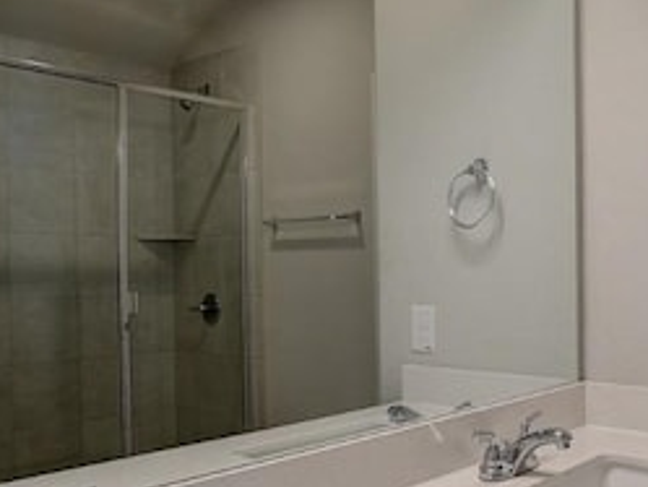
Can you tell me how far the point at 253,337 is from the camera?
1.28 m

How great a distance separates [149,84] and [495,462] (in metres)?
0.84

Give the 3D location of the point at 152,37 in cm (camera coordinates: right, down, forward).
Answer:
(-23, -29, 118)

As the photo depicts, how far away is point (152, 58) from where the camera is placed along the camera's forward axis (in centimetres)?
118

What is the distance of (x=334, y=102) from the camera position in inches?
55.1

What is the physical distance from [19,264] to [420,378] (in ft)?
2.47

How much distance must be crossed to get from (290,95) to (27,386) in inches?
23.9

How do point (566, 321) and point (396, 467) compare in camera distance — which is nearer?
point (396, 467)

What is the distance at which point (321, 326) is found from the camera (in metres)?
1.37

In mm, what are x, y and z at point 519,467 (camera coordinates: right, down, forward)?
(360, 410, 1360)

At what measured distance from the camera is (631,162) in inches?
63.8

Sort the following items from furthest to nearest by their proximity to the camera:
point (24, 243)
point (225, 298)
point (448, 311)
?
point (448, 311), point (225, 298), point (24, 243)

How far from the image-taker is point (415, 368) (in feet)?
4.88

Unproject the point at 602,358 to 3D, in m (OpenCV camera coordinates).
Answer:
(0.64, 0.26, 1.67)

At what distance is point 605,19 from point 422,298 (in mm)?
766

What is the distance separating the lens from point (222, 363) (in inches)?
48.5

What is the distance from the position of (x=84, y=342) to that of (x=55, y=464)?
156 millimetres

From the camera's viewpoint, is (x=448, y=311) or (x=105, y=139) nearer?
(x=105, y=139)

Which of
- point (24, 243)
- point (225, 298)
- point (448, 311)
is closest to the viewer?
point (24, 243)

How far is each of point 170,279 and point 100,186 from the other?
17 centimetres

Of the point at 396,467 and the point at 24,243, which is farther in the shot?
the point at 396,467

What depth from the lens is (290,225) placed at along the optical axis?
134 cm

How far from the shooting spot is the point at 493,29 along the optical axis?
5.65 ft
